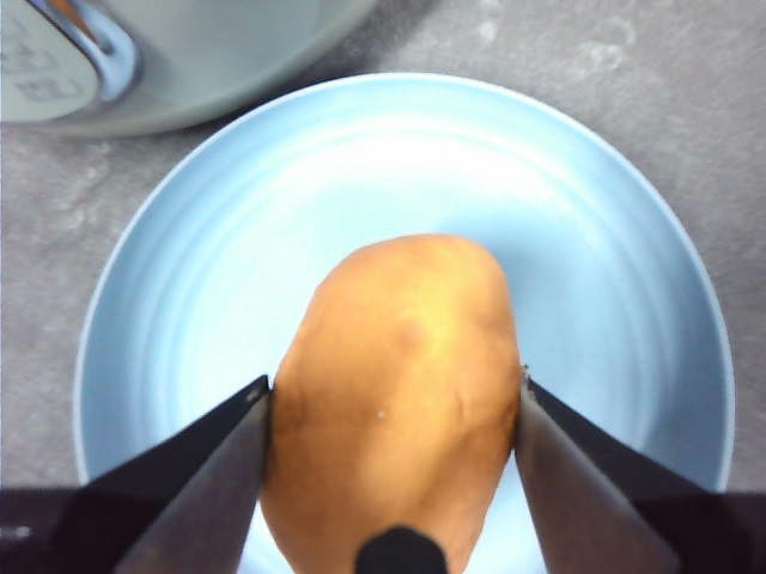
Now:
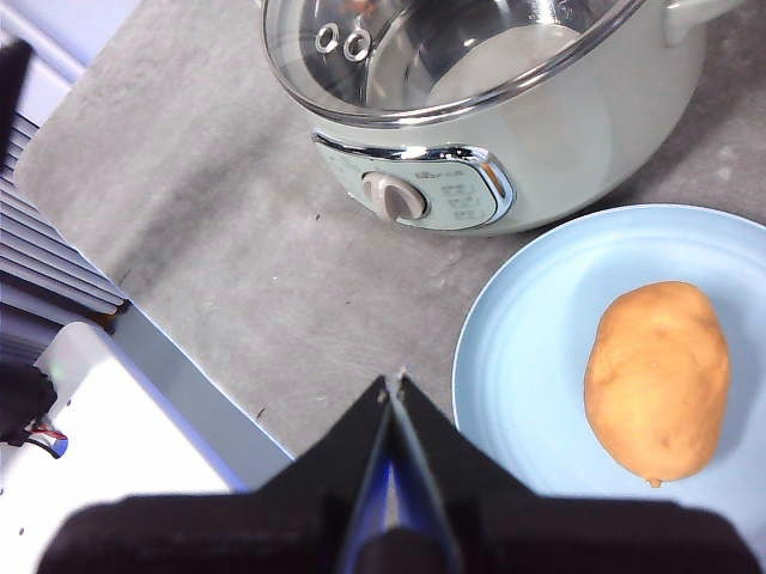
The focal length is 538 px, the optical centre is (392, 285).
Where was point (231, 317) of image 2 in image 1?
out of view
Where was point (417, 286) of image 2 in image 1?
[36, 229]
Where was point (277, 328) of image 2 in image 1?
out of view
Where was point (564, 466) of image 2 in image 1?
hidden
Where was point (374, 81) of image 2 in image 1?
out of view
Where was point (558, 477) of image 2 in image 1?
hidden
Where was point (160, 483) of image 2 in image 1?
out of view
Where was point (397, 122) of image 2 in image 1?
out of view
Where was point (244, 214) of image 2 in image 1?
out of view
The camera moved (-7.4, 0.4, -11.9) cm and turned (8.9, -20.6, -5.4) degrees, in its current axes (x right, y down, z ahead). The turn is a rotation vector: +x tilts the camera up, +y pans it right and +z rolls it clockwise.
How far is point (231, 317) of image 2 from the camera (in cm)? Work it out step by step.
In image 1: out of view, so can't triangulate
Estimated depth ≈ 43.9 cm
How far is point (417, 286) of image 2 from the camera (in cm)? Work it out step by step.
In image 1: (36, 229)
Lens distortion: small
With the camera's turn undone = (36, 229) rotated by (-8.9, 20.6, 5.4) degrees = (272, 296)
Shift in x = 272 - 417 = -145 px
Pixels from centre = 272 - 392 = -120 px
Depth = (focal length × move right - pixels from centre × move ahead) / shift = (538 × (-7.4) - (-120) × (-11.9)) / (-145) = (-3981.2 - 1428) / (-145) = -5409.2 / (-145) = 37.3 cm
